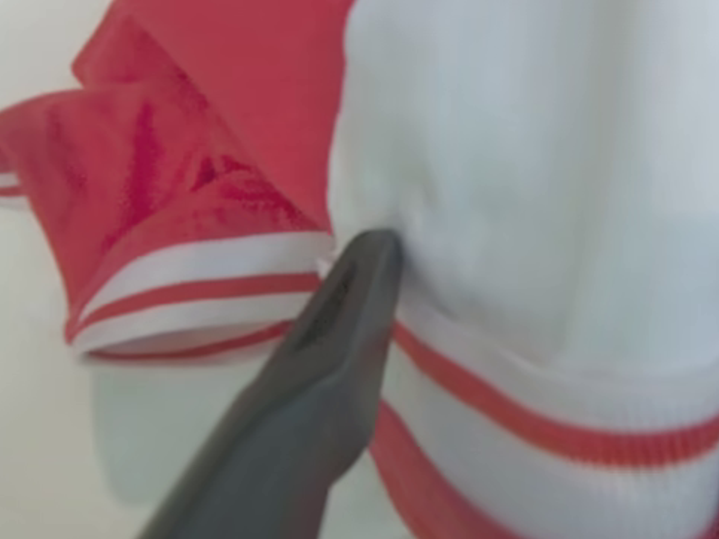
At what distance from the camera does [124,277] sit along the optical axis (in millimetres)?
145

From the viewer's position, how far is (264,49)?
13.2 cm

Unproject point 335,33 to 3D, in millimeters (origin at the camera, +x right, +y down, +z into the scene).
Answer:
(-4, -41, 128)

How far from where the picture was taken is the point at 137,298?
144 mm

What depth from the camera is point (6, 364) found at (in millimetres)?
194

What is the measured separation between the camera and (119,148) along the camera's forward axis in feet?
0.49

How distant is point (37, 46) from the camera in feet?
0.59

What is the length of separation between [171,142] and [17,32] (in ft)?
0.19

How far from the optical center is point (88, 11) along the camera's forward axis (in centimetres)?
17.7

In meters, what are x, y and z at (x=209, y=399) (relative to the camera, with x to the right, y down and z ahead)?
(-0.032, 0.029, 0.183)

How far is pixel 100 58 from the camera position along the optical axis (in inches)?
6.18

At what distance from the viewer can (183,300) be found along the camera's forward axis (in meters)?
0.14

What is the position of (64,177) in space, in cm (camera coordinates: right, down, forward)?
(-5.3, -1.8, 15.3)
